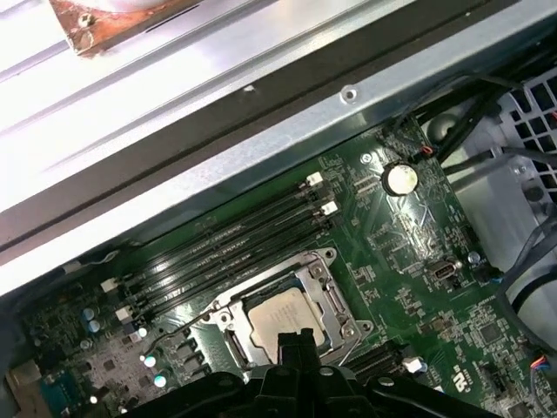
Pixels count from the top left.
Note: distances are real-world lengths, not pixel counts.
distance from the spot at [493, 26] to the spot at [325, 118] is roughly 48 mm
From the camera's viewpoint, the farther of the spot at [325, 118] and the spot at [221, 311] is the spot at [221, 311].
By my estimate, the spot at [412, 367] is 218 mm from the camera.
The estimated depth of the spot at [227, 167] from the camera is 86 mm.
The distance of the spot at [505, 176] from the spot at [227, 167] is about 244 mm.
